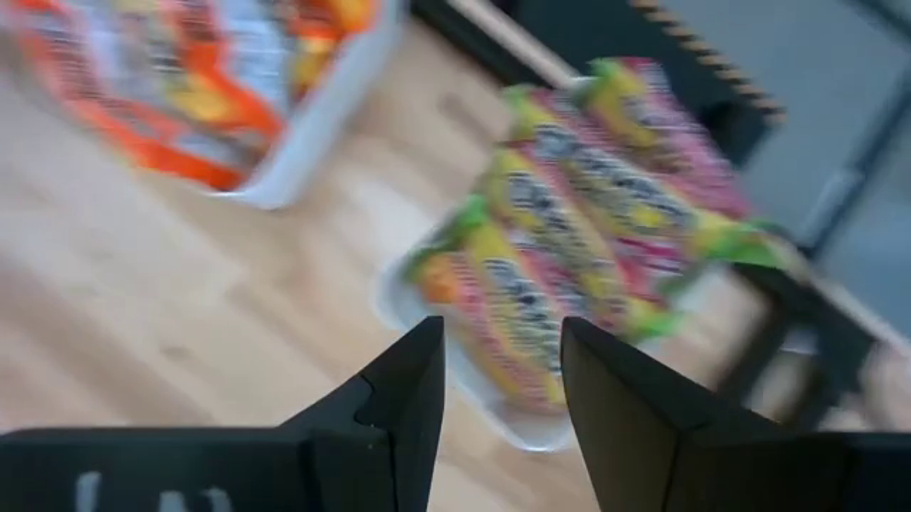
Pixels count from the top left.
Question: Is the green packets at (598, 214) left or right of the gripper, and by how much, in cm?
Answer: 6.5 cm to the right

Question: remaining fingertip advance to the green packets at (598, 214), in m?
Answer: around 0.152 m

